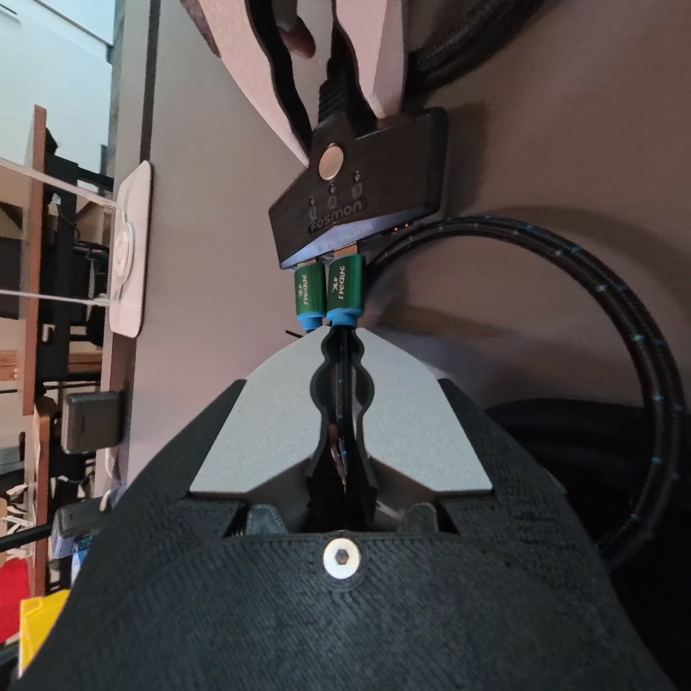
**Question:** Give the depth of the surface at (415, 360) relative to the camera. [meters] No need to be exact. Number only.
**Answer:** 0.10

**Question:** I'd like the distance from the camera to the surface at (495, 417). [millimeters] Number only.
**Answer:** 101

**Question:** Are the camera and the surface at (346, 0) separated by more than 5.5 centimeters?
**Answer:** yes

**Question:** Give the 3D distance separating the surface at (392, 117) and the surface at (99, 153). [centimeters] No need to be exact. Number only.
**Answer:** 502

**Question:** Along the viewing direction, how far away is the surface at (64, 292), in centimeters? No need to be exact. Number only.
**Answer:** 136

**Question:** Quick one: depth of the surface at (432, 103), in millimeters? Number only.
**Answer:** 134

